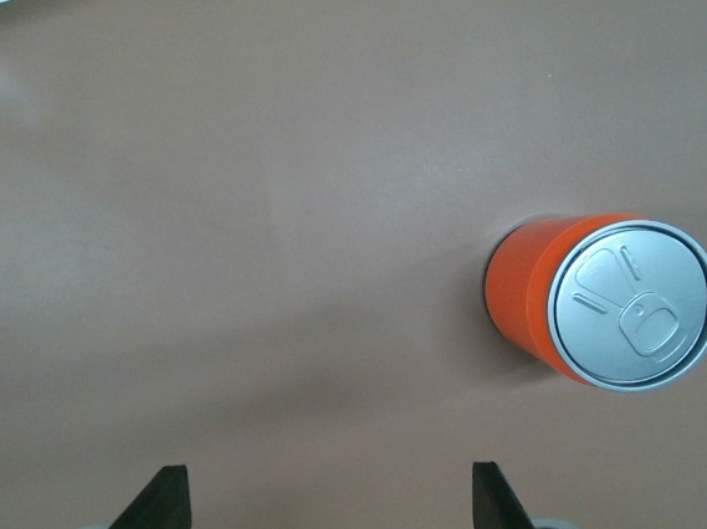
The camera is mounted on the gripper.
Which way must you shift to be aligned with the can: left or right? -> Right
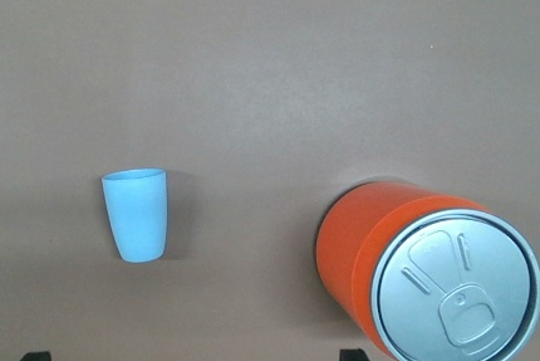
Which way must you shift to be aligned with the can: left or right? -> Right
